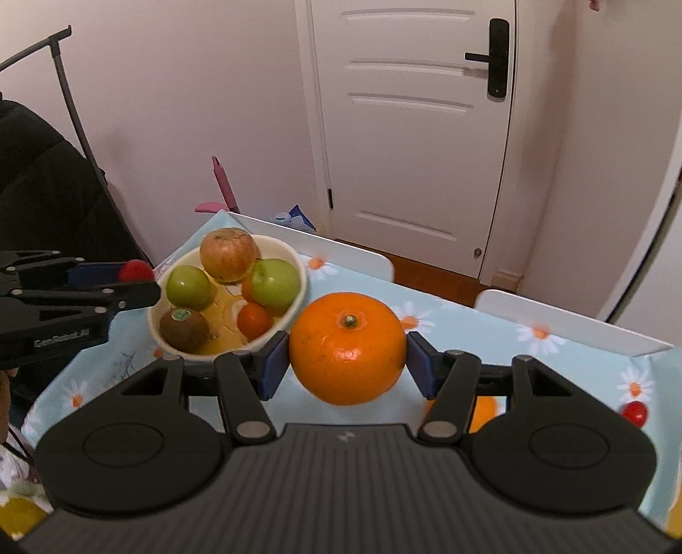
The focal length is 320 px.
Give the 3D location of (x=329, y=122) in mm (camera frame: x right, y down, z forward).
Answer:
(-64, -602, 1262)

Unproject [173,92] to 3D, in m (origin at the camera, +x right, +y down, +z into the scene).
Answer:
(-0.485, -0.484, 0.711)

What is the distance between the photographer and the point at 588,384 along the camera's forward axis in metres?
0.244

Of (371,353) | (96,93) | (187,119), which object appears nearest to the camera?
(371,353)

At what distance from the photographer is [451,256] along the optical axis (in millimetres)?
1400

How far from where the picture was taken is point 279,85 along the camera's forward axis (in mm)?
1074

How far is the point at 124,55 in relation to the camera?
52.4 cm

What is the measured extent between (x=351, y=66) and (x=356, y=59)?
0.037m

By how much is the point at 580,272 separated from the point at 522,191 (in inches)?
26.52

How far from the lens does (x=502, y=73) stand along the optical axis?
31.18 inches

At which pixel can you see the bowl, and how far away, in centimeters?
[299, 294], 33.3 centimeters

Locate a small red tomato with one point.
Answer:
(634, 412)

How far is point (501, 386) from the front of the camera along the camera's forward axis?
8.4 centimetres

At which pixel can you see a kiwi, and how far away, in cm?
(184, 328), 29.7 cm

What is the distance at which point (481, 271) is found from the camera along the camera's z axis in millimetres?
1358

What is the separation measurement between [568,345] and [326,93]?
1245 millimetres

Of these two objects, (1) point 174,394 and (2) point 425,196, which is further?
(2) point 425,196

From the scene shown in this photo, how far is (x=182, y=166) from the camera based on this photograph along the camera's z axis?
839 mm

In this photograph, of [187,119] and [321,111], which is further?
[321,111]

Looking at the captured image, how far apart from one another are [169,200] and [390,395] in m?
0.852

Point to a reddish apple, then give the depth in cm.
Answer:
(229, 255), 35.6 cm
